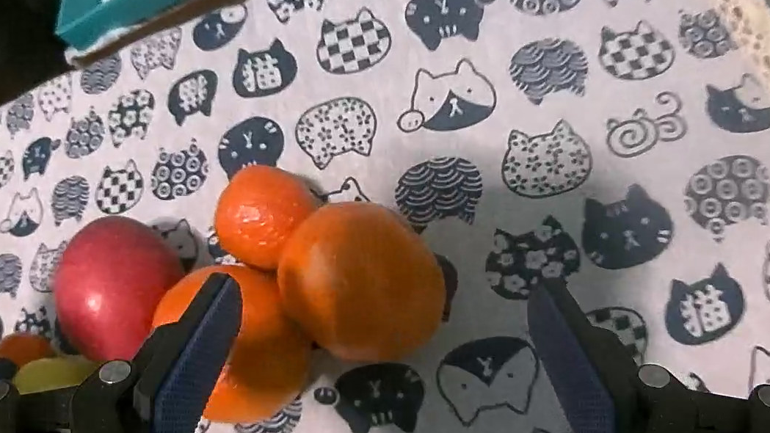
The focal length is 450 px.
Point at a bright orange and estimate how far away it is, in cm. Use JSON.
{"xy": [362, 285], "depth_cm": 14.4}
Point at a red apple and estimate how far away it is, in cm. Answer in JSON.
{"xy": [114, 272], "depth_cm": 16.4}
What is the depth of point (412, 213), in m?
0.21
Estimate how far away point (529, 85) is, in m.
0.21
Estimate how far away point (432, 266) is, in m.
0.16
